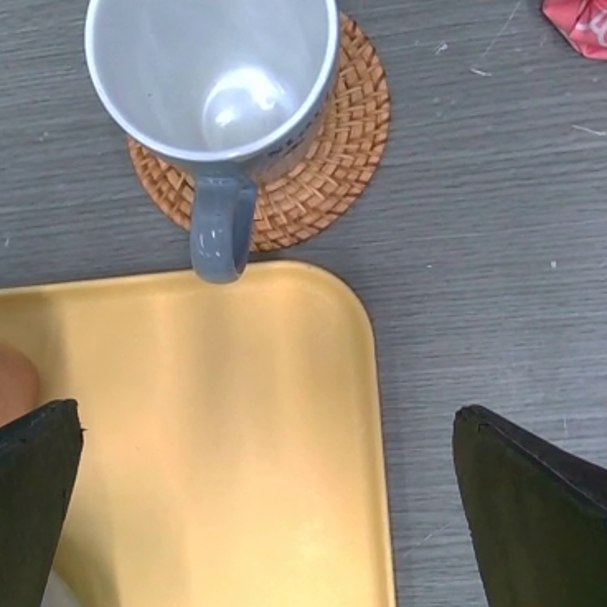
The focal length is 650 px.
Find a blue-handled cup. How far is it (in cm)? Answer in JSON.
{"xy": [213, 32], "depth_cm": 22.5}
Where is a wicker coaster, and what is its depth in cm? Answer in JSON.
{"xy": [302, 202], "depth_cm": 25.9}
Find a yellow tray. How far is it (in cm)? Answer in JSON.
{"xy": [225, 555], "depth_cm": 27.0}
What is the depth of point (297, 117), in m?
0.170
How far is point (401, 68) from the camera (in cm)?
25.7
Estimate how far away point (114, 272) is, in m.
0.275
